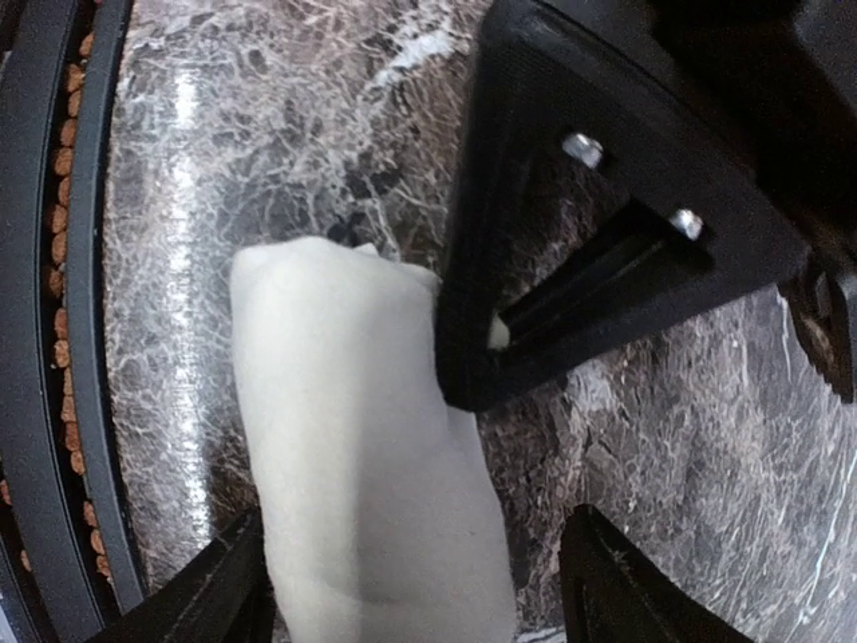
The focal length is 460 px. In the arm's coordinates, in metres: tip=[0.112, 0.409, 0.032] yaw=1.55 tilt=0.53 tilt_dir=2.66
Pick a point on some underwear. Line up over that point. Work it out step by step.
Underwear: pixel (363, 454)
Spot straight below the gripper: (417, 554)
Gap right in the image ≈ -0.014 m
Gap up in the image ≈ 0.029 m
Image right, in the arm's axes = (cos(yaw), sin(yaw)) = (cos(1.55), sin(1.55)) = (0.021, 1.000)
Image up, in the arm's axes = (-sin(yaw), cos(yaw)) = (-1.000, 0.021)
Move = gap right * image right + gap up * image up = -0.014 * (0.021, 1.000) + 0.029 * (-1.000, 0.021) = (-0.029, -0.013) m
Goal = tip + move = (0.112, 0.409) + (-0.029, -0.013) = (0.083, 0.396) m
Distance to move = sqrt((-0.029)^2 + (-0.013)^2) = 0.032 m
Lined up before moving (within 0.02 m)? 0.032 >= 0.02, so no
